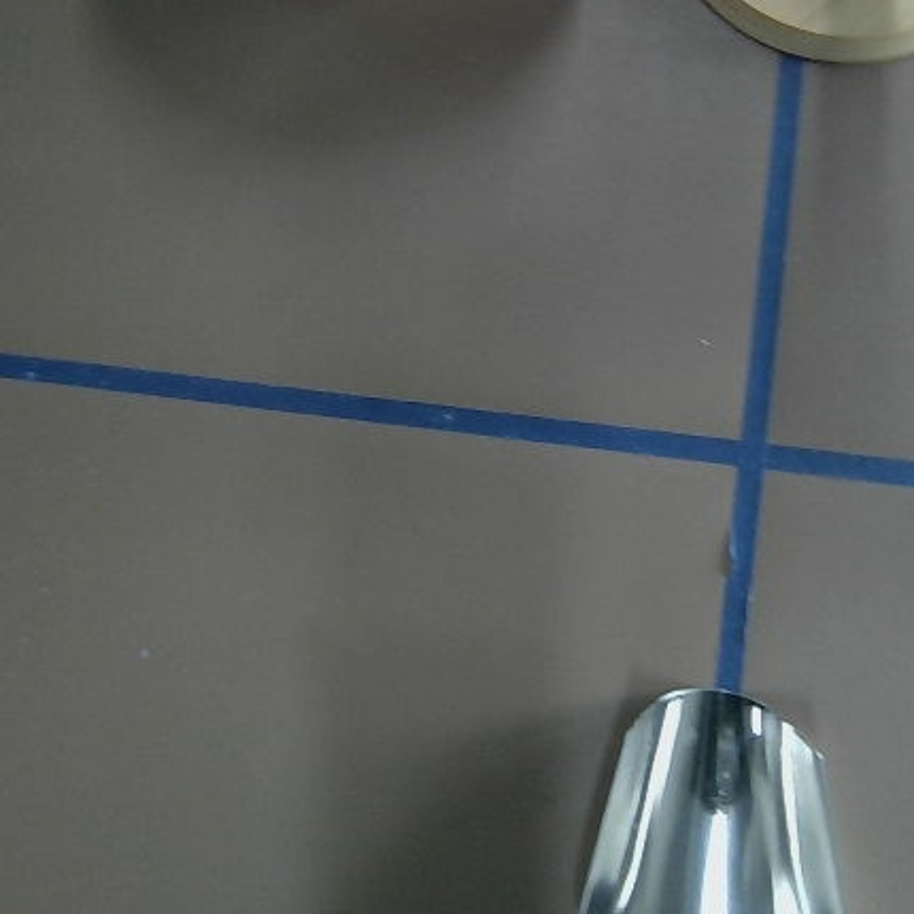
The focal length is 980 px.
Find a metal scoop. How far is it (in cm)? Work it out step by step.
Pixel: (717, 813)
Opposite edges: (608, 801), (823, 801)
Span in the image = 823 − 608 = 215 px
Real span ≈ 8.0 cm
Depth = focal length × real span ÷ span in the image = 980 × 8.0 ÷ 215 = 36.5 cm
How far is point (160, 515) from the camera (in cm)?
40.1
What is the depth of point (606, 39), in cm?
41.2
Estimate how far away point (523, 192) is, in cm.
40.7
